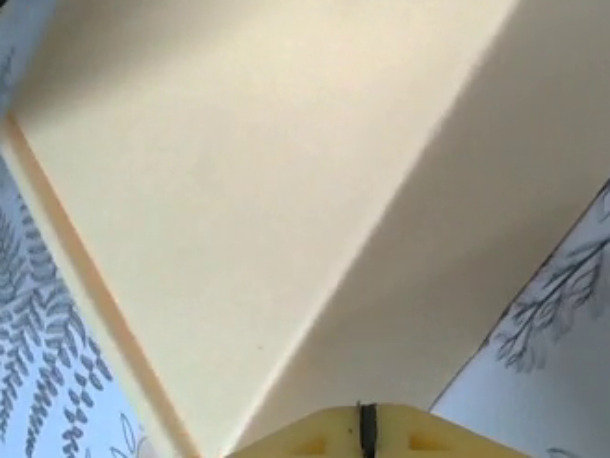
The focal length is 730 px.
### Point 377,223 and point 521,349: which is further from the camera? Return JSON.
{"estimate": "point 521,349"}

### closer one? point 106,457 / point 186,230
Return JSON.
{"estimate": "point 186,230"}

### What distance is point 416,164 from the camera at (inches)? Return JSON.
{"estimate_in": 3.3}

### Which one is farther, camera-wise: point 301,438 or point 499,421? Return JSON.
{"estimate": "point 499,421"}

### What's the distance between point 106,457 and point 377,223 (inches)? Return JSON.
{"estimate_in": 5.2}

